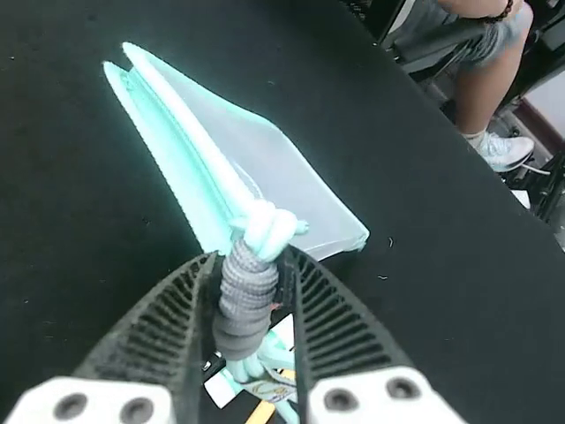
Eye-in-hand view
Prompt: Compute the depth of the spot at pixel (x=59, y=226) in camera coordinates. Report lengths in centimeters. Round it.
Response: About 29 cm from the camera.

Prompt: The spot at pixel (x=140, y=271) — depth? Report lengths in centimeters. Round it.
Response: 29 cm from the camera.

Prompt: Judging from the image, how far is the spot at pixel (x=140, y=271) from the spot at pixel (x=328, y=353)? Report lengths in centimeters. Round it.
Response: 23 cm or so.

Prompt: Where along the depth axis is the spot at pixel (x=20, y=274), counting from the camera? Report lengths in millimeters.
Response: That's 268 mm.

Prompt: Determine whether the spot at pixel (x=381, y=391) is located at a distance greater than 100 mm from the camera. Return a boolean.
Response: False

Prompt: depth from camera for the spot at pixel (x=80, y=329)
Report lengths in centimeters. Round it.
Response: That's 27 cm.

